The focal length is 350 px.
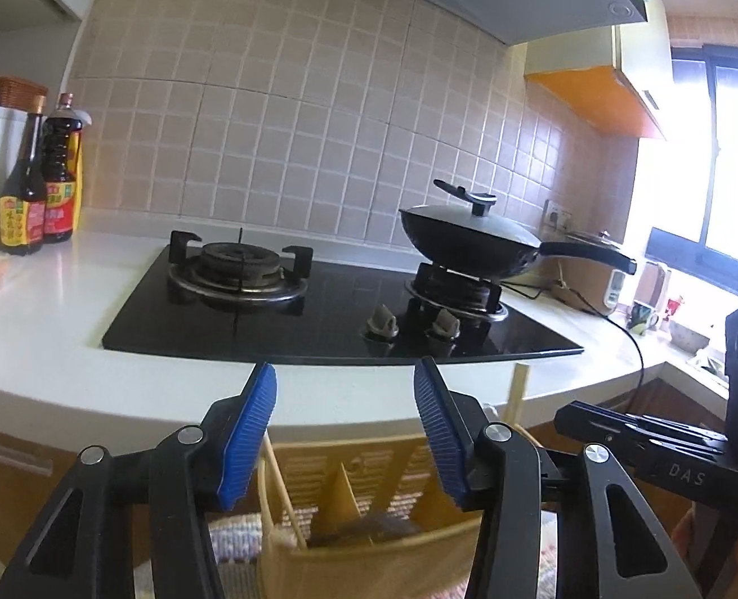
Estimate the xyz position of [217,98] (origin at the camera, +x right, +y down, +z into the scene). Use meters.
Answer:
(-0.322, -0.432, 0.602)

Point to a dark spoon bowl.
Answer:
(364, 526)

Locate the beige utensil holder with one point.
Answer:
(364, 568)

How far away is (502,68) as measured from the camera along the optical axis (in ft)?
2.695

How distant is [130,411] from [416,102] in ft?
2.871

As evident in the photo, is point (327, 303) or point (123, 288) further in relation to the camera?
point (327, 303)

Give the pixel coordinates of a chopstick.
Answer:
(283, 495)

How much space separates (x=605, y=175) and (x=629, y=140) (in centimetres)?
19.4

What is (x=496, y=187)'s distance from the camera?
96.1 cm

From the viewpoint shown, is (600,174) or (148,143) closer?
(148,143)

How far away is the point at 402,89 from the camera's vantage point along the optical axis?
74.8 cm

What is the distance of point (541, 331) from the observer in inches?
23.77

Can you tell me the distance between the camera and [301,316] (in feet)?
1.424

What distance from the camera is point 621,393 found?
514 millimetres

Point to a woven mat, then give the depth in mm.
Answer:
[235,557], 207 mm

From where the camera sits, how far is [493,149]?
911mm

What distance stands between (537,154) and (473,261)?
2.307ft

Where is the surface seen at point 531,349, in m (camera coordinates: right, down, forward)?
(0.257, 0.081, 0.501)

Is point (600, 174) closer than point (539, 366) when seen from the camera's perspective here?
No

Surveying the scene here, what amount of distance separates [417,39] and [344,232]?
1.835ft

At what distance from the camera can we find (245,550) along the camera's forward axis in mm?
216
